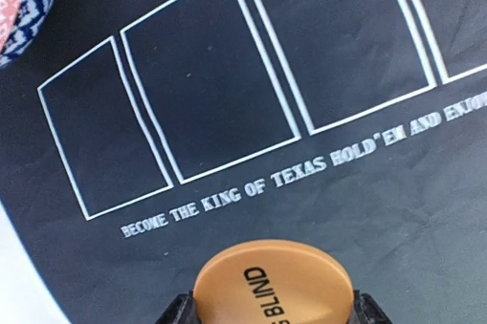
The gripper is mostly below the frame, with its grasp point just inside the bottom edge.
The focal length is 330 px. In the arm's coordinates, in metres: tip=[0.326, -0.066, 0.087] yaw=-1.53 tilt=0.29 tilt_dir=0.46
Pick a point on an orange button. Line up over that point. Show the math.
Orange button: pixel (272, 297)
Where the gripper would land: (273, 310)
Error right in the picture ≈ 0.000 m
Error up in the picture ≈ 0.010 m
Picture right, in the arm's axes = (cos(yaw), sin(yaw)) = (cos(-1.53), sin(-1.53)) = (0.041, -0.999)
Picture up, in the arm's axes = (-sin(yaw), cos(yaw)) = (0.999, 0.041)
Move = error right × picture right + error up × picture up = 0.000 × (0.041, -0.999) + 0.010 × (0.999, 0.041) = (0.010, 0.000) m
Target = tip + move = (0.326, -0.066) + (0.010, 0.000) = (0.336, -0.066) m
Length of the move = √(0.010² + 0.000²) = 0.010 m
Lined up before the move (within 0.02 m)? 0.010 < 0.02, so yes
